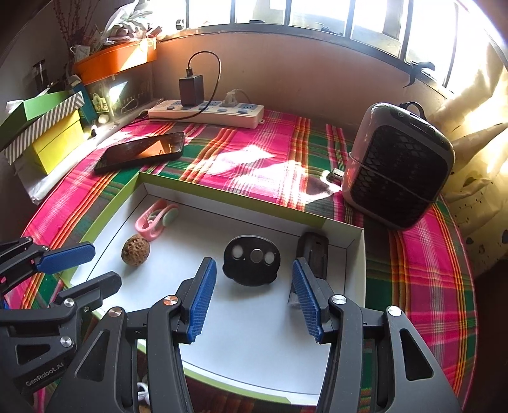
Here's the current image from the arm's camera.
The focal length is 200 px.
> If x were measured leftward from the right edge, which of the walnut at (x=136, y=247) and the image centre would have the higher x, the centre or the object?
the object
> Seen from the camera, in which direction would pushing the black round gadget at (x=251, y=257) sideways never bring it nearer to the walnut at (x=136, y=247): left or right?
right
